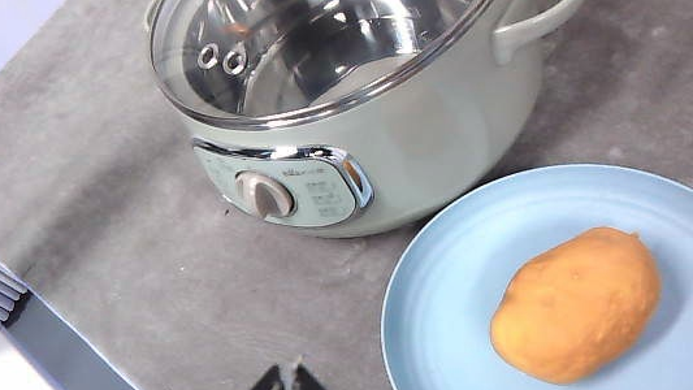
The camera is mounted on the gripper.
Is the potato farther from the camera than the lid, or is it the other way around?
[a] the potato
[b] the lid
b
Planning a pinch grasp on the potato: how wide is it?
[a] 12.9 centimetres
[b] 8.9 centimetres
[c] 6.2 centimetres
c
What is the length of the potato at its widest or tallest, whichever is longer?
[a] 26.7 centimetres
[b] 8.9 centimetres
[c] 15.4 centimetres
b
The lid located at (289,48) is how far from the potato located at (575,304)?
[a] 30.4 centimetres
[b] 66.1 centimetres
a
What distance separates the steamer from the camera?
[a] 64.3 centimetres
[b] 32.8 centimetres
b
